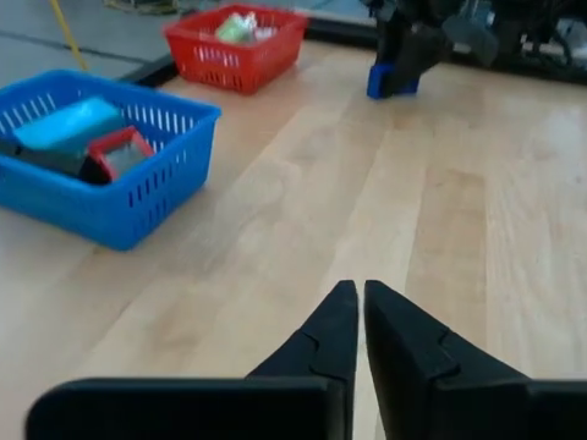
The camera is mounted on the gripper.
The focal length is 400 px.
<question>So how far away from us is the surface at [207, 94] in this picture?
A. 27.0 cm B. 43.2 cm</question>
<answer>B</answer>
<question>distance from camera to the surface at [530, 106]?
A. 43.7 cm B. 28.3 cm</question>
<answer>A</answer>
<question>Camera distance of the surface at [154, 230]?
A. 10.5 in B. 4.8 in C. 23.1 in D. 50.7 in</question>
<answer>A</answer>
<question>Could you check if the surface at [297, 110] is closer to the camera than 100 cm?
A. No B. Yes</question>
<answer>B</answer>
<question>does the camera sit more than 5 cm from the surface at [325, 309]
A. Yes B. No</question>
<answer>A</answer>
